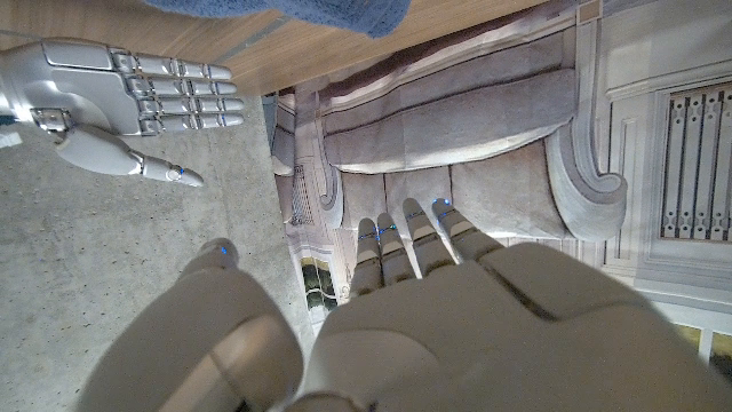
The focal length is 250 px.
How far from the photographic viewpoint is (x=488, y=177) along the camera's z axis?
1.641ft

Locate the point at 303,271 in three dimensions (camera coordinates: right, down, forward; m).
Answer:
(-0.222, 0.205, 0.974)

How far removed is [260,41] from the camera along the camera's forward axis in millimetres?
435

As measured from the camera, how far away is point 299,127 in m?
0.761

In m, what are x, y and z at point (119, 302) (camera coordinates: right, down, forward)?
(-0.595, 0.201, 0.626)

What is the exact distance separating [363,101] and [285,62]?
193 millimetres

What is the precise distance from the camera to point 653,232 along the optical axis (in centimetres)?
38.0

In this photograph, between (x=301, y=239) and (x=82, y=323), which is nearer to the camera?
(x=82, y=323)

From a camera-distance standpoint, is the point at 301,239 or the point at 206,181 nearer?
the point at 206,181

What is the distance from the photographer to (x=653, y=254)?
15.12 inches

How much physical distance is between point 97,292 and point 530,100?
97.8 centimetres

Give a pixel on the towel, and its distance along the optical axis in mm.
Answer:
(333,15), 164 mm

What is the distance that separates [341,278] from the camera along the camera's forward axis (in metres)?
0.877

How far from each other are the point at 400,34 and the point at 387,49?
0.070 m

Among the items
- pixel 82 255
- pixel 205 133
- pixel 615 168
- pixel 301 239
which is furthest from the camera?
pixel 301 239

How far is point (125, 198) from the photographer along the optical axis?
0.609m

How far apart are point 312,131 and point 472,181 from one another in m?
0.457

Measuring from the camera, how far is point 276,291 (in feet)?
3.284
